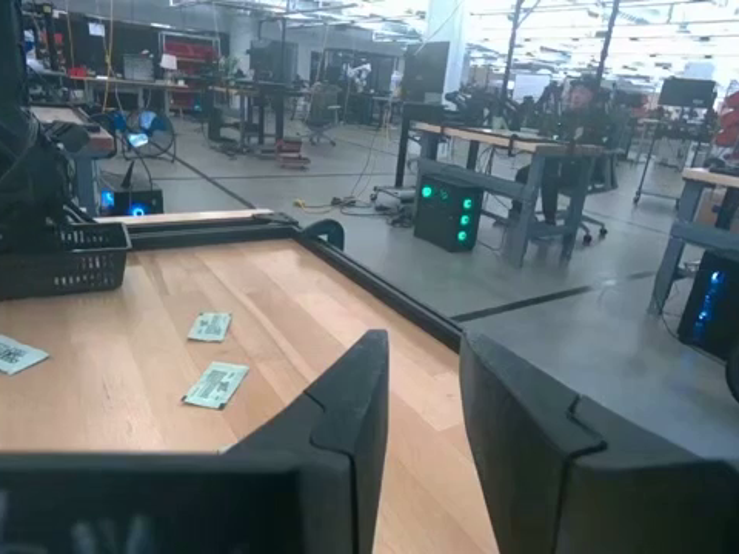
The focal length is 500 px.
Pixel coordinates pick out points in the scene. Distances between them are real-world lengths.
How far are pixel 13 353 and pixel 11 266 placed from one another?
11.7 centimetres

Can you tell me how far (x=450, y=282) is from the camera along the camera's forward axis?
285.9cm

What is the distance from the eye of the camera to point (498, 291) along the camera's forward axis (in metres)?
2.804

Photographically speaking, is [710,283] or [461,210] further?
[461,210]

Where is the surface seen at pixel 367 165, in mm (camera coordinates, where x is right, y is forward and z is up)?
(-21, 4578, 1028)

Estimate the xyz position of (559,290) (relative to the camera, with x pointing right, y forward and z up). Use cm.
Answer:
(112.8, 294.8, -7.7)

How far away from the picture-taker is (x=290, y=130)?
4625 mm

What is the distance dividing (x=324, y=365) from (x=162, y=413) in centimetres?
14.7

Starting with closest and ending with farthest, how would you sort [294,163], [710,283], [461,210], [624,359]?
[624,359]
[710,283]
[461,210]
[294,163]

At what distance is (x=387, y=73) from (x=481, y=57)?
0.848 metres

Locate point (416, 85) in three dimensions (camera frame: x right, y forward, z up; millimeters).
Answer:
(341, 3593, 1391)

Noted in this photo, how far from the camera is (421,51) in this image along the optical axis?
11.597 ft

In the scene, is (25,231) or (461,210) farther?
(461,210)

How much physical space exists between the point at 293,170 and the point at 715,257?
3183mm

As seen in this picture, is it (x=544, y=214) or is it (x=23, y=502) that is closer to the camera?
(x=23, y=502)

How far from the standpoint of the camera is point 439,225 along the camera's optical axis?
11.502ft

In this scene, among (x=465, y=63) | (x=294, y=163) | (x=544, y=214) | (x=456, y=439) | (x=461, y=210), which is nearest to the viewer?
(x=456, y=439)

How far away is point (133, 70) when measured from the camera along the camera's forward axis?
387.8 centimetres

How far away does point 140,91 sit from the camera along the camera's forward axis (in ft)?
12.812

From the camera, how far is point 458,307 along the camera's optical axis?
2534 millimetres

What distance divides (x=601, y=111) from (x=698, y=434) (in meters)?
2.147

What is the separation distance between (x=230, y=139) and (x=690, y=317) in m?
3.843

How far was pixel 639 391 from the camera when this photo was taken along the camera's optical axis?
199.9cm
